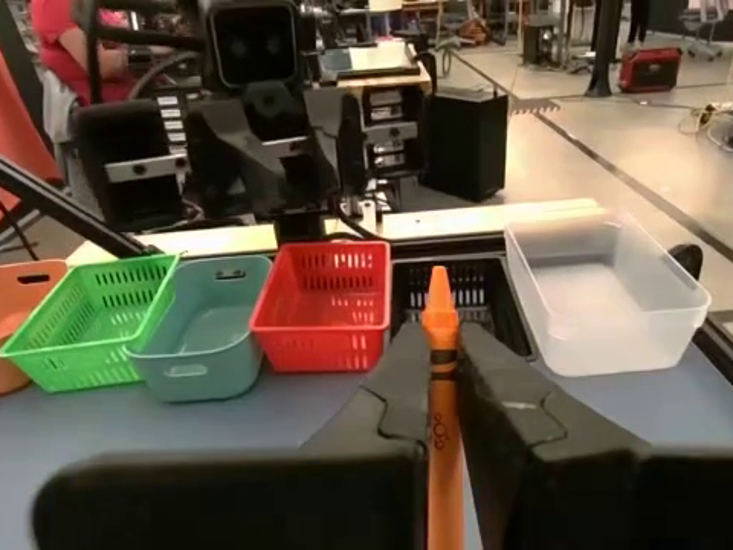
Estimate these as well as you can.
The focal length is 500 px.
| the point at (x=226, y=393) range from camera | 0.417 metres |
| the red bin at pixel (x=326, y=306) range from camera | 0.522 metres |
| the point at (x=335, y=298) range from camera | 0.531 metres |
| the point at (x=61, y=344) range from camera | 0.484 metres |
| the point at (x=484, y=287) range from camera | 0.485 metres |
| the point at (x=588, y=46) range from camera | 4.779 metres |
